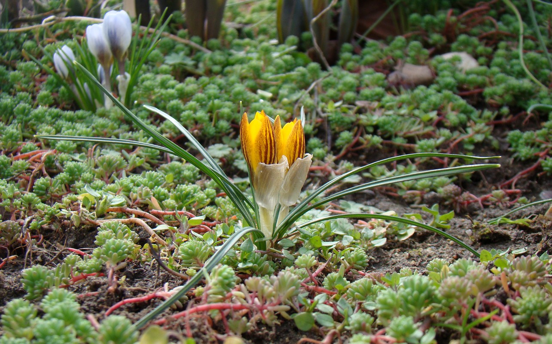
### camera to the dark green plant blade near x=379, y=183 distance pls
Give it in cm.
Relative to the camera, the dark green plant blade near x=379, y=183 sits at a depth of 28.1 centimeters.

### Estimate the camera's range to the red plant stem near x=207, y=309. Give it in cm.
From where the picture was taken, the red plant stem near x=207, y=309 is about 24.9 centimeters away.

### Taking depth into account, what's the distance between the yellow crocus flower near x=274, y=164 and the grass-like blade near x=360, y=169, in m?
The actual distance between the yellow crocus flower near x=274, y=164 and the grass-like blade near x=360, y=169 is close to 0.043 meters.

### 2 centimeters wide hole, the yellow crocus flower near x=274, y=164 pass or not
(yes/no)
No.

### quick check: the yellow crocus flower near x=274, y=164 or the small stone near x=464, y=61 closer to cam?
Depth-wise, of the yellow crocus flower near x=274, y=164 and the small stone near x=464, y=61, the nearer is the yellow crocus flower.

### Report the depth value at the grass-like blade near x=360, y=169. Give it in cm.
From where the picture was taken, the grass-like blade near x=360, y=169 is about 28.8 centimeters away.

